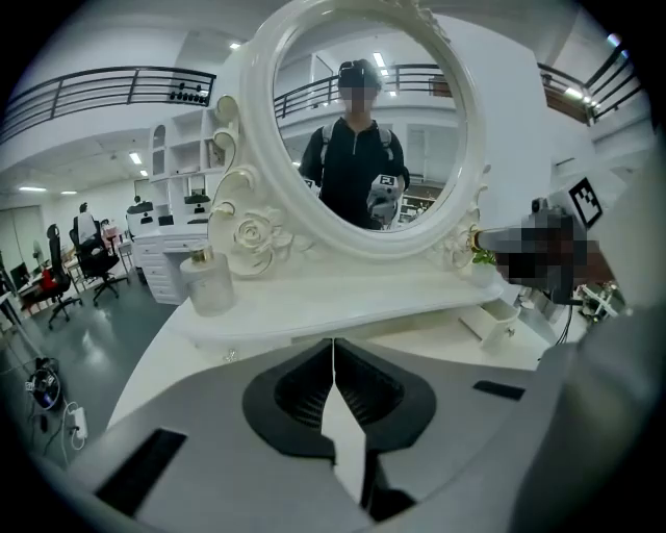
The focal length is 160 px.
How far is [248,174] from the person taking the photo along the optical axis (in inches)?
7.99

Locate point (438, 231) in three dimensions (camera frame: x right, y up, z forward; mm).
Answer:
(241, 74, 314)

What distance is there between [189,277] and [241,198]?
0.465ft

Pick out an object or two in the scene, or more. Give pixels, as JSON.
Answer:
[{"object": "small white drawer", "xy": [498, 319]}]

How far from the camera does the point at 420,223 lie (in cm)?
33.1

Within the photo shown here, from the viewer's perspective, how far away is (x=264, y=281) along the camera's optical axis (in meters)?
0.289

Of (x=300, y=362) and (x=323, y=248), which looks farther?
(x=323, y=248)

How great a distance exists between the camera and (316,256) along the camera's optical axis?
11.52 inches

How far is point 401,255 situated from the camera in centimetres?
31.5

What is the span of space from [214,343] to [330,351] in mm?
182

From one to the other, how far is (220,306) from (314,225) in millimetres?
191

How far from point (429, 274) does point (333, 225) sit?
0.291 metres

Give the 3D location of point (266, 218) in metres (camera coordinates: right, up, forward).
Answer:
(-0.105, 0.074, 0.238)

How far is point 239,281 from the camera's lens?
0.276 m

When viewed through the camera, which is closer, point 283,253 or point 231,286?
point 231,286

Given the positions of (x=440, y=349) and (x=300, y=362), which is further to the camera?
(x=440, y=349)

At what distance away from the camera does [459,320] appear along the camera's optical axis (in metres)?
0.325

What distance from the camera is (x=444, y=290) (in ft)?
1.003
